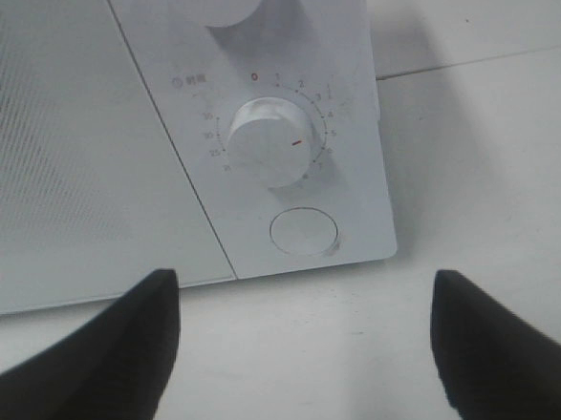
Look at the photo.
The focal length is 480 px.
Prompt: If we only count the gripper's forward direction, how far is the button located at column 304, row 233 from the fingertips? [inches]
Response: 4.9 inches.

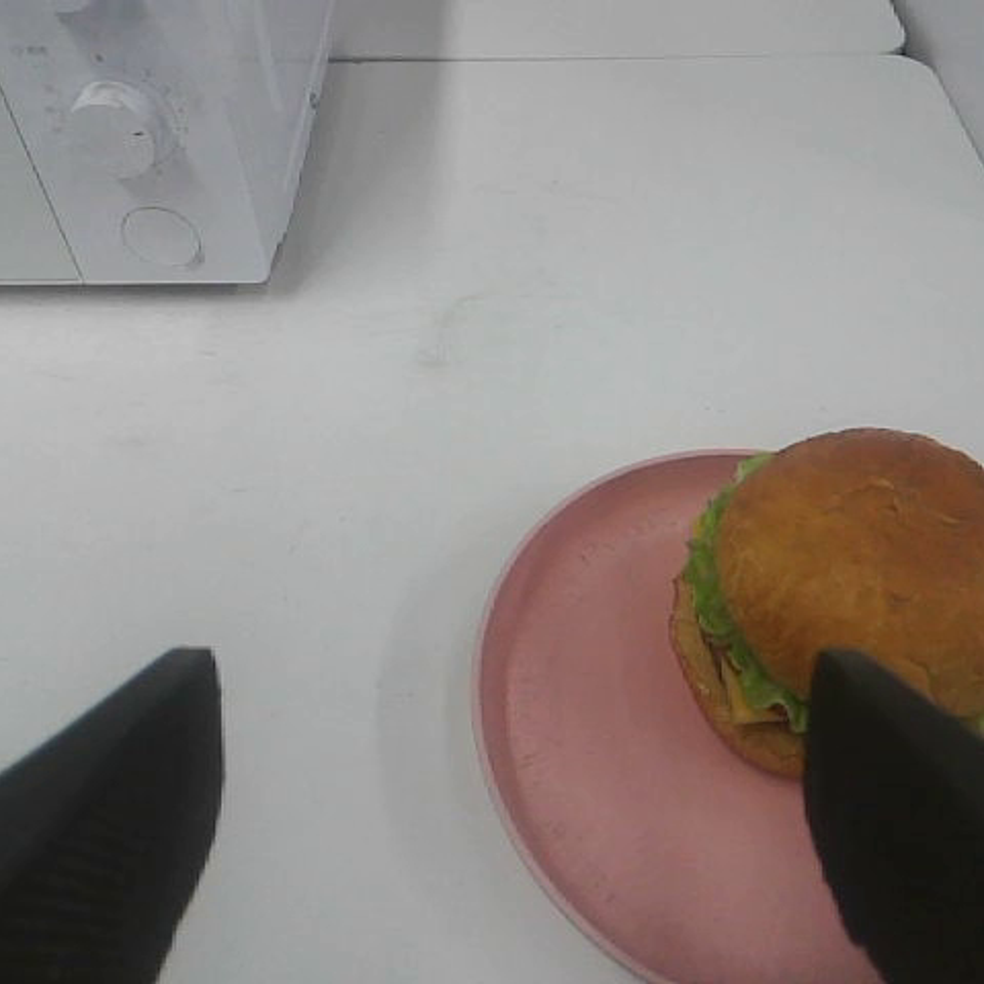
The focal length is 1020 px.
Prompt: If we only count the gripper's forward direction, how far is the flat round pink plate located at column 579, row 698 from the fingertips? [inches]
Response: 8.8 inches.

